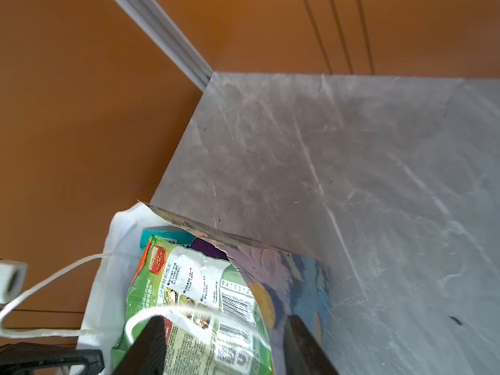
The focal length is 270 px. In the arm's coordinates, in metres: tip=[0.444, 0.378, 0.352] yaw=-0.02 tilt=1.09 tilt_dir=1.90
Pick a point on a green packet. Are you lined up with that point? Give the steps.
Green packet: pixel (217, 359)
Going straight down, the gripper lands at: (373, 340)
Error right in the picture ≈ -0.086 m
Error up in the picture ≈ -0.014 m
Picture right, in the arm's axes = (cos(yaw), sin(yaw)) = (cos(-0.02), sin(-0.02)) = (1.000, -0.020)
Picture up, in the arm's axes = (-sin(yaw), cos(yaw)) = (0.020, 1.000)
Move = error right × picture right + error up × picture up = -0.086 × (1.000, -0.020) + (-0.014) × (0.020, 1.000) = (-0.086, -0.012) m
Target = tip + move = (0.444, 0.378) + (-0.086, -0.012) = (0.358, 0.366) m
Length of the move = √((-0.086)² + (-0.012)²) = 0.087 m
Lined up (within 0.02 m)? 0.087 ≥ 0.02, so no
